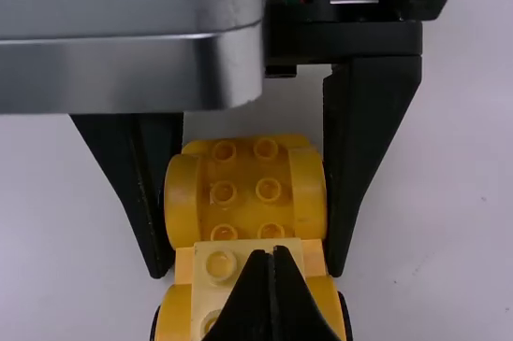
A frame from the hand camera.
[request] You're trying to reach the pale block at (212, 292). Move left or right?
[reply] Should be left.
